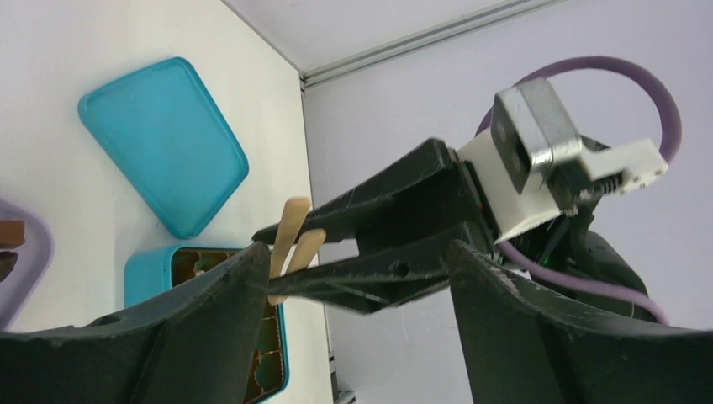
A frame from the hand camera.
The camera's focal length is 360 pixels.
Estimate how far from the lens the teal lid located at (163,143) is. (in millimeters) 430 millimeters
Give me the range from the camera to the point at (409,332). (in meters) 0.74 meters
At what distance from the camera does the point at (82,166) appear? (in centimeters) 34 centimeters
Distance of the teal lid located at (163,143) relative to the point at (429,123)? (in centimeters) 54 centimeters
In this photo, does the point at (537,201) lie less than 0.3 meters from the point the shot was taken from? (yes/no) Yes
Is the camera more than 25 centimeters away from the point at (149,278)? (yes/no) Yes
